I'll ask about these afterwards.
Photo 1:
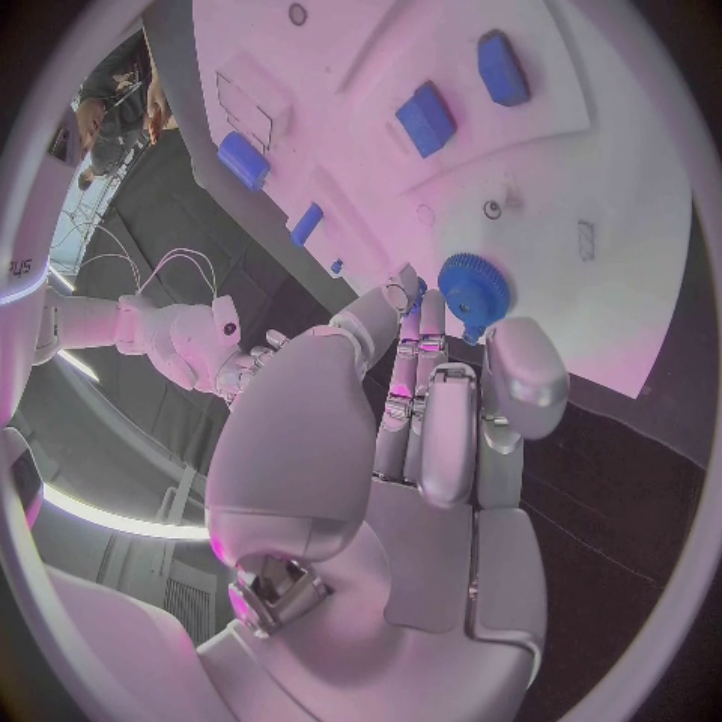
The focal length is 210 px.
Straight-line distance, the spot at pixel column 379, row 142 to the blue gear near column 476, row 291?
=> 0.100m
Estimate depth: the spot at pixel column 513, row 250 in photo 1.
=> 0.099m
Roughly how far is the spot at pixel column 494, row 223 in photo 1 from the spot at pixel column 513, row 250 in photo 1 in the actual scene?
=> 0.019m
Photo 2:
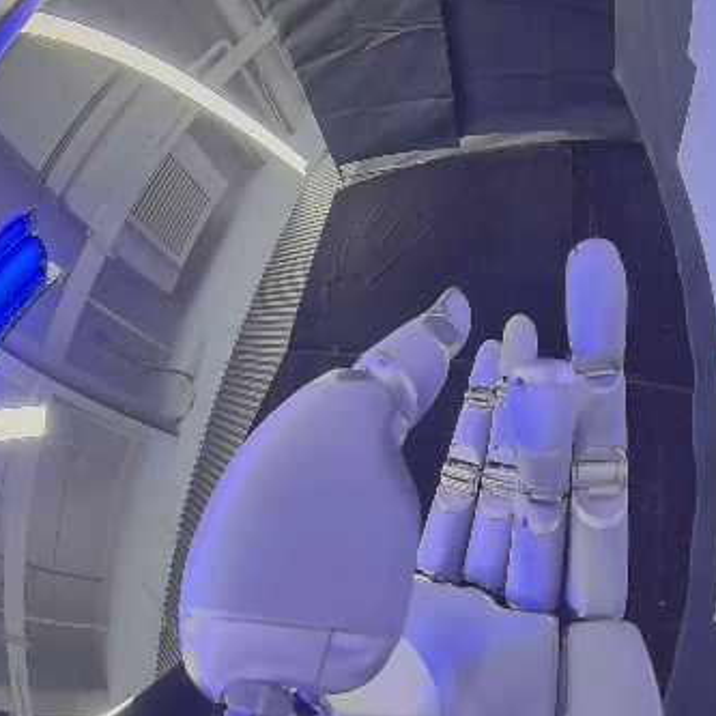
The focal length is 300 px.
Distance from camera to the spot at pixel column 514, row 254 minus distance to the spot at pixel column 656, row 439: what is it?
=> 0.342m
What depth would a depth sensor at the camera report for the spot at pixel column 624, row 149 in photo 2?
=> 0.657m
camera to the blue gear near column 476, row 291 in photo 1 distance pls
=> 0.124m
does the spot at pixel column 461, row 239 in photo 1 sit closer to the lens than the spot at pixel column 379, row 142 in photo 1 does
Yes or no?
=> No
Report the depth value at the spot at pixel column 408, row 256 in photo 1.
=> 0.177m
